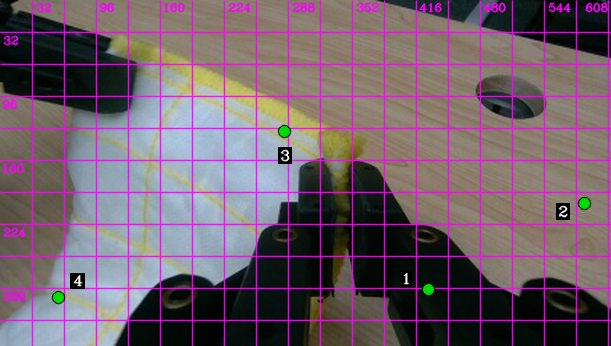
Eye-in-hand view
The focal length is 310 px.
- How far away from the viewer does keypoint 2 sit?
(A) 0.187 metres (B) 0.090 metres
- A
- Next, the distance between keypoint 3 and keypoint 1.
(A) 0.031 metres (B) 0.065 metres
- B
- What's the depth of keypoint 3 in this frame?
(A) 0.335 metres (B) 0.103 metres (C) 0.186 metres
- B
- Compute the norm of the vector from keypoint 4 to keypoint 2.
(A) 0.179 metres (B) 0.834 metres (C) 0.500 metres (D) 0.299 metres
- D
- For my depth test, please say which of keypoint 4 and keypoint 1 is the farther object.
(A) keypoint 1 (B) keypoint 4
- B
